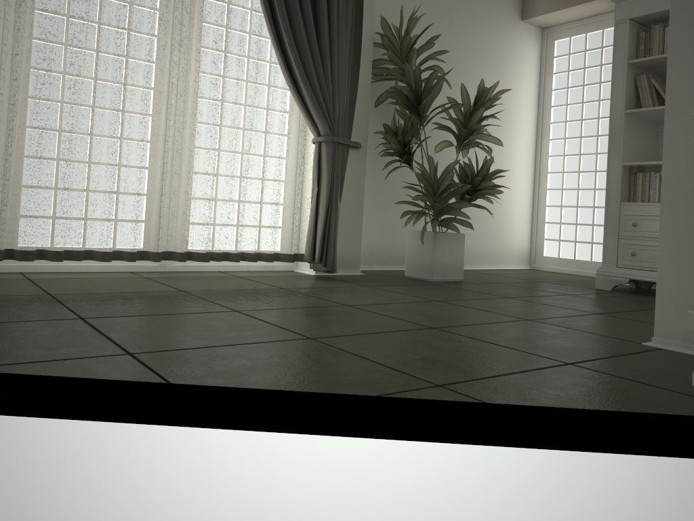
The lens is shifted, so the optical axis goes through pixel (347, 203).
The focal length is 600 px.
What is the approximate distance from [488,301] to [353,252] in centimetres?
134

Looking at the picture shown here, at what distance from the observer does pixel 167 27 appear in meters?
3.58

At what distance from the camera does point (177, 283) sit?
3339 millimetres

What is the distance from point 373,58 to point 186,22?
1.76 meters

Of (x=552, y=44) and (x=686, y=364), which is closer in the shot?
(x=686, y=364)

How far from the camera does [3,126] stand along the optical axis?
3049 millimetres

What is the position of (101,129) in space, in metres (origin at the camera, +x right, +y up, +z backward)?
(-1.38, 0.42, -3.38)

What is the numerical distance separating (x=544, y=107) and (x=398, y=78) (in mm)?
2399

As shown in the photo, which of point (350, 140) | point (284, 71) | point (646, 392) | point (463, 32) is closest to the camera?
point (646, 392)

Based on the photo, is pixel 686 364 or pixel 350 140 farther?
pixel 350 140

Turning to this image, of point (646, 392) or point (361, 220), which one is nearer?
point (646, 392)

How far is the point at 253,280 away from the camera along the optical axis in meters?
3.69

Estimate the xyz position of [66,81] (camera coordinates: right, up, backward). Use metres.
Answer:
(-1.50, 0.65, -3.20)

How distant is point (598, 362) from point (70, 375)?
1.58 metres

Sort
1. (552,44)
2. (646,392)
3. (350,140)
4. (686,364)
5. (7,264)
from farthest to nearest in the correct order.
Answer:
1. (552,44)
2. (350,140)
3. (7,264)
4. (686,364)
5. (646,392)

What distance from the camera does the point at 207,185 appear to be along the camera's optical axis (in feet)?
12.0

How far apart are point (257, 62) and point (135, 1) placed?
0.80 m

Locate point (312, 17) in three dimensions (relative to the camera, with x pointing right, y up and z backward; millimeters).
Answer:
(-225, 1202, -3858)

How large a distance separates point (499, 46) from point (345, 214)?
2636 mm

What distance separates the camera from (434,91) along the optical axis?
439 centimetres

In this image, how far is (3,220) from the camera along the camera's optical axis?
119 inches

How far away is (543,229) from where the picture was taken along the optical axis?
20.0ft

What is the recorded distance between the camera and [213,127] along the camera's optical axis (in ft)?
12.1
